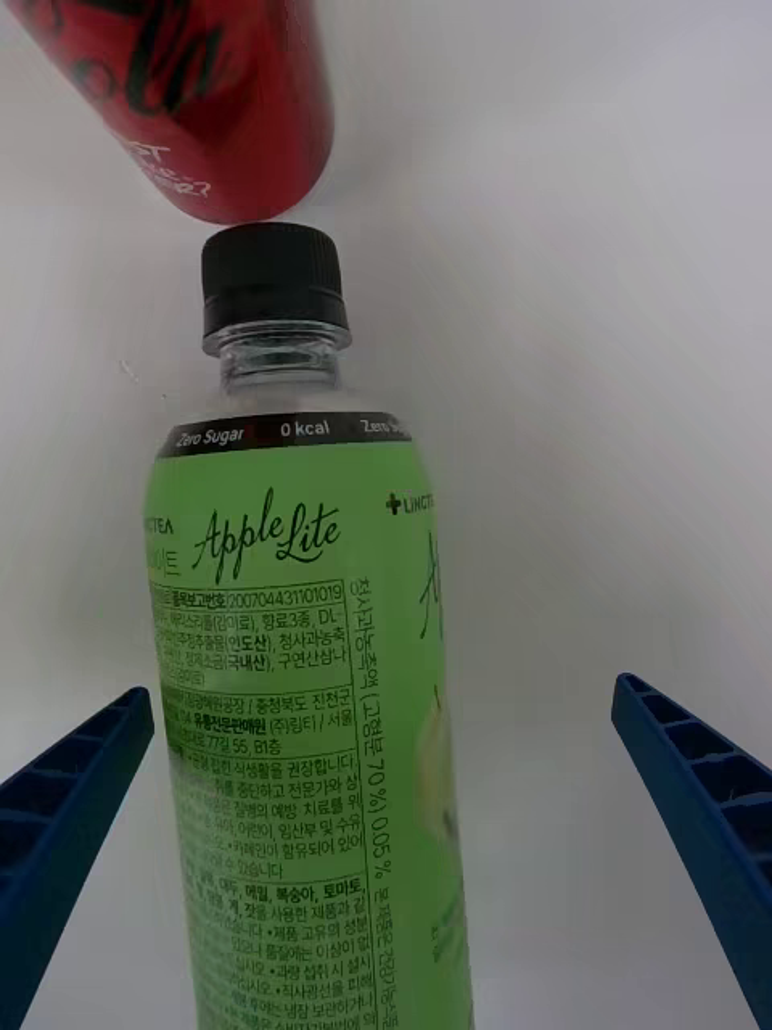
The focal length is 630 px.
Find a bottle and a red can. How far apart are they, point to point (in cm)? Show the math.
Bottle: at (306, 707), depth ≈ 11.4 cm
Red can: at (195, 95), depth ≈ 11.1 cm
Offset across the image ≈ 11.1 cm
Depth offset = 11.4 - 11.1 = 0.3 cm
Distance = √(offset across the image² + depth offset²) = √(11.1² + 0.3²) = 11.1 cm
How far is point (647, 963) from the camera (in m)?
0.182
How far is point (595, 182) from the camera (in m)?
0.168
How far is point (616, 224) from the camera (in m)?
0.169
